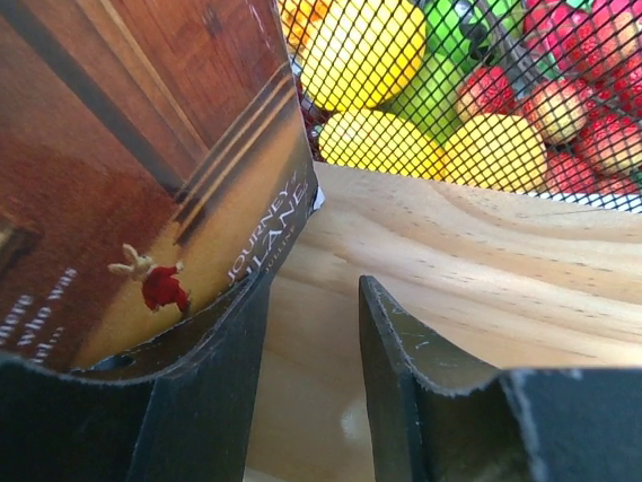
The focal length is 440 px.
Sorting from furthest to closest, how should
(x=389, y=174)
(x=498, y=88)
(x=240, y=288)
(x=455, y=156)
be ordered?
(x=498, y=88), (x=455, y=156), (x=389, y=174), (x=240, y=288)

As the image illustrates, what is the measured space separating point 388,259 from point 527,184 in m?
0.145

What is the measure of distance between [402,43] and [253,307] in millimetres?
220

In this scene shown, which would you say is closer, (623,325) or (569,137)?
(623,325)

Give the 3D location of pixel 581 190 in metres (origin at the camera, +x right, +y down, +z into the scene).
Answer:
(0.159, -0.031, 0.264)

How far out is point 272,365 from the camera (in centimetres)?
15.3

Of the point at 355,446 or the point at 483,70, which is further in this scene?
the point at 483,70

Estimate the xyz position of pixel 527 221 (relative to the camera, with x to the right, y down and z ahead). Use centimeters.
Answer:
(7.4, -0.7, 15.6)

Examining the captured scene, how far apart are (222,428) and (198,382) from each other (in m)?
0.023

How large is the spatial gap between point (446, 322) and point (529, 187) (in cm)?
15.2

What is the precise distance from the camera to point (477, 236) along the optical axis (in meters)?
0.157

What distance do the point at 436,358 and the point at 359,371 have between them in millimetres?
71

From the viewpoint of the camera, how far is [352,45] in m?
0.266

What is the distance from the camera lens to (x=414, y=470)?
0.207ft

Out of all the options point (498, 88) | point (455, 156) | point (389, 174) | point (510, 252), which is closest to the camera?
point (510, 252)

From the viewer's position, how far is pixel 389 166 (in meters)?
0.275

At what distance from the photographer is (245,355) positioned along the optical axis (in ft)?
0.370

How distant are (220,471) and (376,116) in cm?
23.2

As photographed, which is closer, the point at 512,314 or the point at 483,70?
the point at 512,314

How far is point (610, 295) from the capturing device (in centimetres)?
14.0

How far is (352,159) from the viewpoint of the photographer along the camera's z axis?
27.7 cm

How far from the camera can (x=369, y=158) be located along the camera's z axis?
273mm

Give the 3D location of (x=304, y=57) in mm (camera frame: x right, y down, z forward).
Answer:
(-11, -117, 277)
